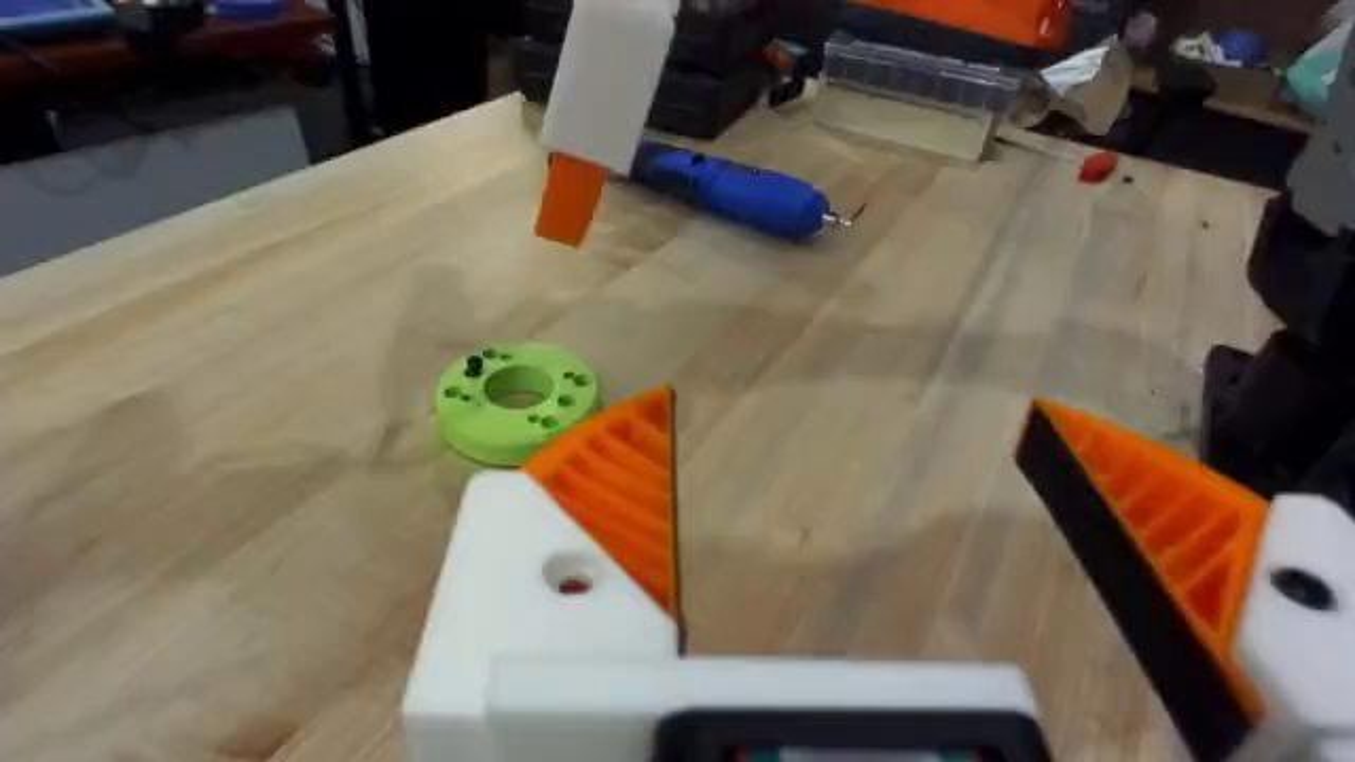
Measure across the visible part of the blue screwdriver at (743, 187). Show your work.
Physical span ≈ 4.5 cm
Edges: (732, 222), (750, 168)
Span in the image = sqrt((750 - 732)^2 + (222 - 168)^2) = 57 px
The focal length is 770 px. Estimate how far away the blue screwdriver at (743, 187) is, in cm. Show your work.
Depth = focal length * physical span / span in the image = 770 * 4.5 / 57 = 60.8 cm
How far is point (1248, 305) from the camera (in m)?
0.598
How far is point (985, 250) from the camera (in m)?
0.639
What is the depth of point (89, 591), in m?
0.325
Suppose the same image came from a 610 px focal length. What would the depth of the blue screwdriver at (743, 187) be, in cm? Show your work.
Depth = focal length * physical span / span in the image = 610 * 4.5 / 57 = 48.2 cm
